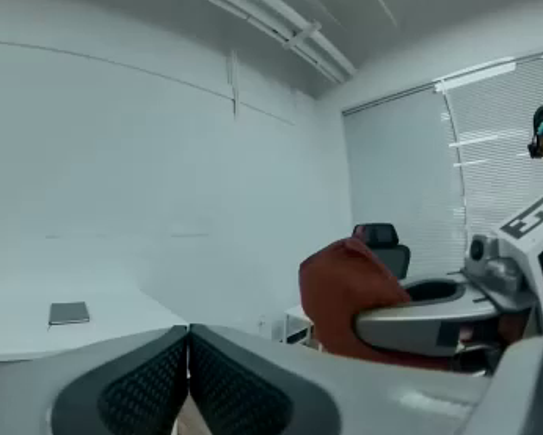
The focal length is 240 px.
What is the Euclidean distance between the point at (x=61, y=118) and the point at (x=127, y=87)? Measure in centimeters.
about 47.3 cm
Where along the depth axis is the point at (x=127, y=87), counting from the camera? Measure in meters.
about 1.166 m
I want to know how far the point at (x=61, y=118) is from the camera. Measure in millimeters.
about 867 mm
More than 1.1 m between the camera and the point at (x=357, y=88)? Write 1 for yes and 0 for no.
1
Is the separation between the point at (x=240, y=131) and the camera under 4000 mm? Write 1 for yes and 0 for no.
1
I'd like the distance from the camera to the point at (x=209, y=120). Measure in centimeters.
about 164.4 cm
